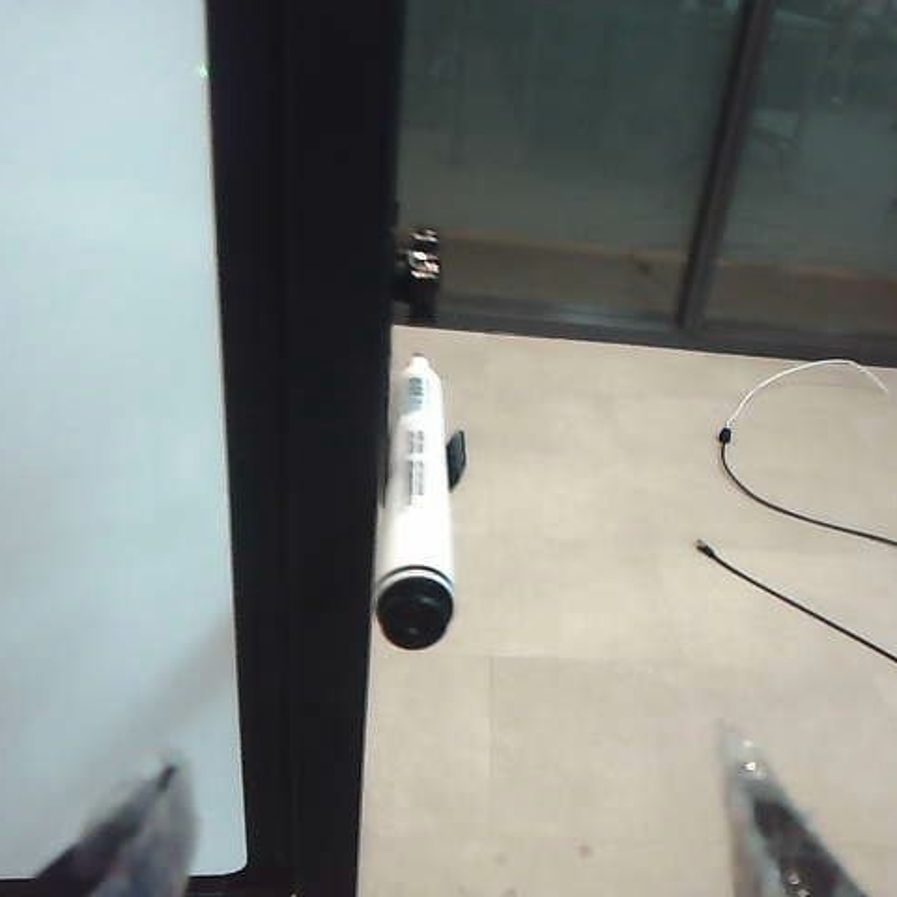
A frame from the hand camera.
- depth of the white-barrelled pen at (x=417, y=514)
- 18.6 cm
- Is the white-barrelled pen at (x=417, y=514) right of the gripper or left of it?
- left
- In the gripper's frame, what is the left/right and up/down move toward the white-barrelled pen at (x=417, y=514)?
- left: 2.0 cm, then down: 2.9 cm
